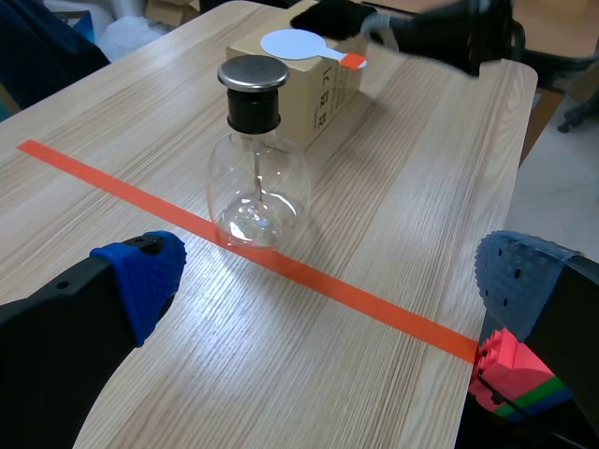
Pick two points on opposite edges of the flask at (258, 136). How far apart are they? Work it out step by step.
Physical size: about 16.2 cm
Edges: (258, 55), (258, 247)
Size in the image = 247 - 55 = 192 px
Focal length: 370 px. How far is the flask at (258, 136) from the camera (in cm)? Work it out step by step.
Distance from the camera = focal length * physical size / size in the image = 370 * 16.2 / 192 = 31.2 cm
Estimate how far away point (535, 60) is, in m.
0.624
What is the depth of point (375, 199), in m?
0.391
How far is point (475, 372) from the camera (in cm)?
28.3
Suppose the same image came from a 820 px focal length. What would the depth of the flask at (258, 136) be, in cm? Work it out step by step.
Distance from the camera = focal length * physical size / size in the image = 820 * 16.2 / 192 = 69.2 cm
